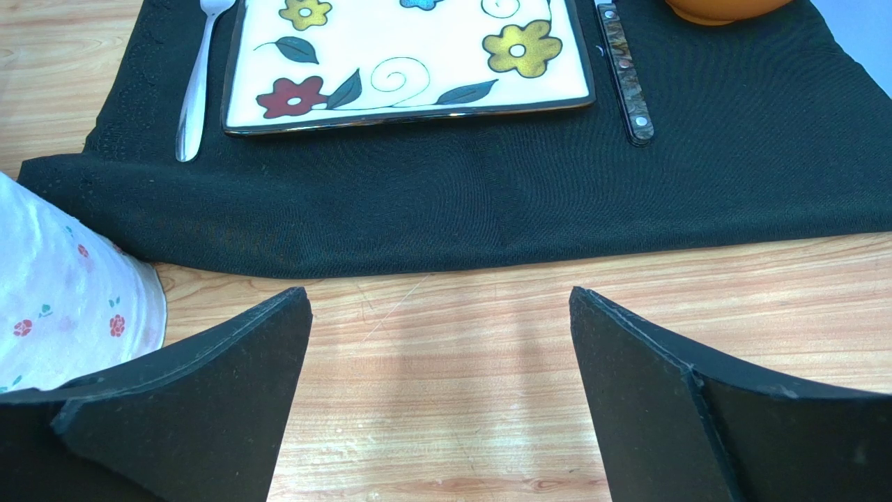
Q1. In an upside-down mirrored copy of this picture, flipped only top to bottom, which half holds the flower-patterned roll at pixel (81, 293): right or left?
A1. Left

Q2. Of the left or right border of the picture, which does the flower-patterned roll at pixel (81, 293) sit nearer to?
A2. Left

